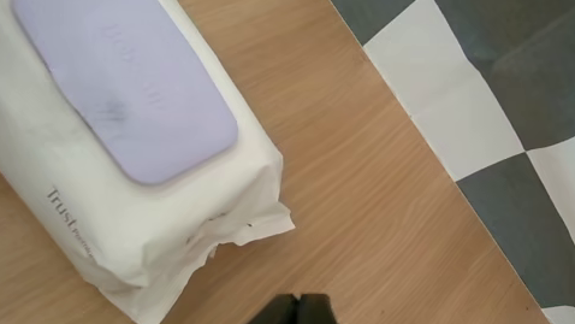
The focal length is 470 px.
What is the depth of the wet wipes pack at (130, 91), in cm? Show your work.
Actual size ≈ 12.0 cm
Edge pixels: (7, 180), (203, 40)
Size in the image = √((203 - 7)² + (180 - 40)²) = 241 px
Distance from the camera = focal length · actual size / size in the image = 470 · 12.0 / 241 = 23.4 cm
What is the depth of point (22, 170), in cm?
21.1
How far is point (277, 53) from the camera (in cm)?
37.5
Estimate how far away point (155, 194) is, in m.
0.22
